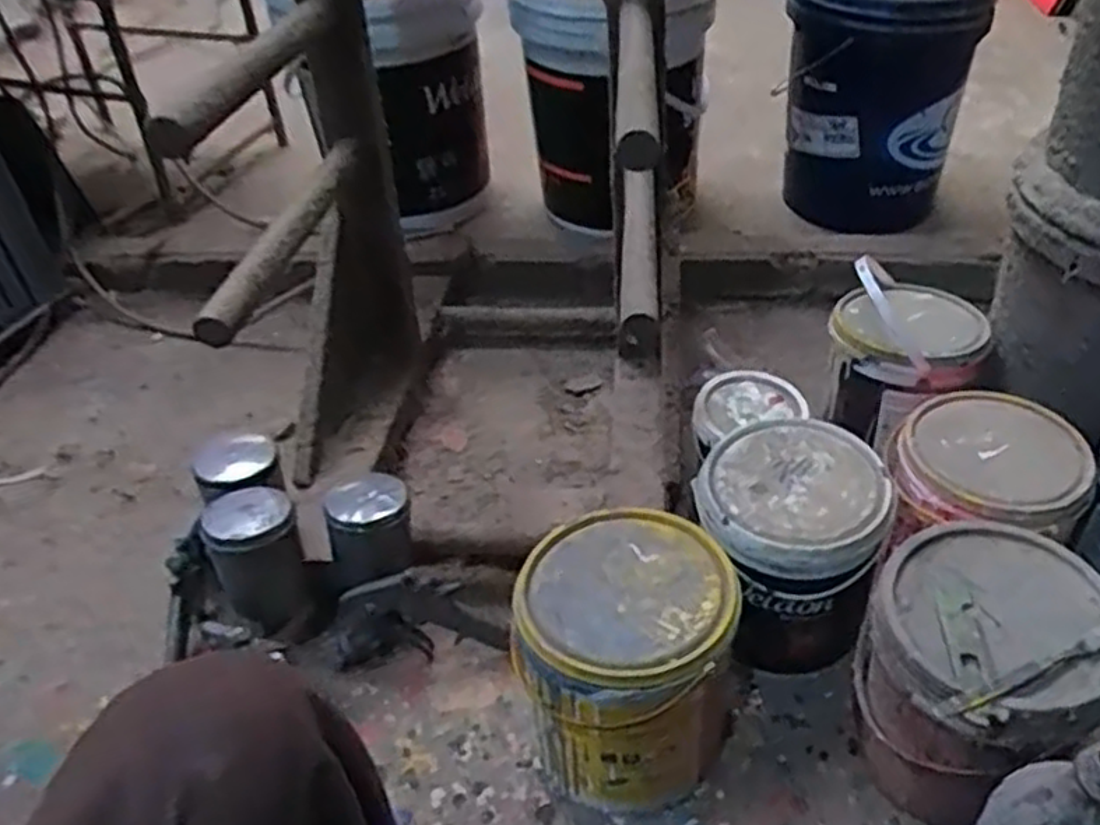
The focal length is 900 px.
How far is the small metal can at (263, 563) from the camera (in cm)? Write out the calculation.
Opposite edges: (241, 489), (269, 638)
Actual size ≈ 14.3 cm
Size in the image = √((269 - 241)² + (638 - 489)²) = 152 px
Depth = focal length × actual size / size in the image = 900 × 14.3 / 152 = 84.7 cm
